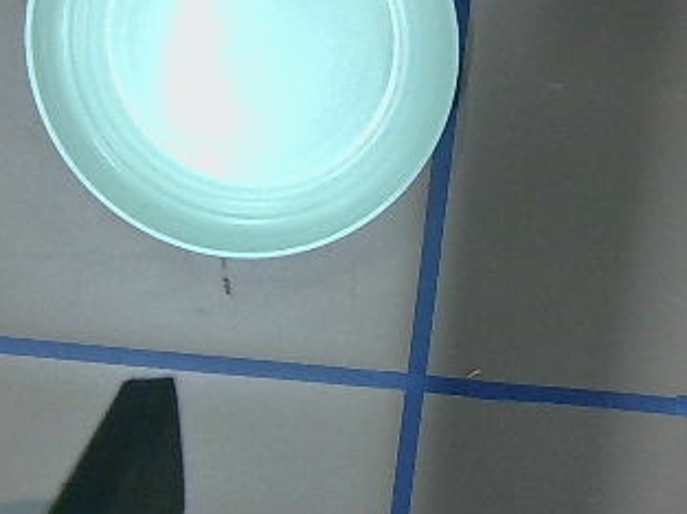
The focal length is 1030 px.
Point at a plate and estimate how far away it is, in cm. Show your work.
Location: (240, 40)
Opposite edges: (25, 42), (459, 42)
Size in the image = 459 - 25 = 434 px
True size: about 19.6 cm
Distance = focal length * true size / size in the image = 1030 * 19.6 / 434 = 46.5 cm
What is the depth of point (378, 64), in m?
0.480
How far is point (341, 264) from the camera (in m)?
0.513
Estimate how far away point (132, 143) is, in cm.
48.6
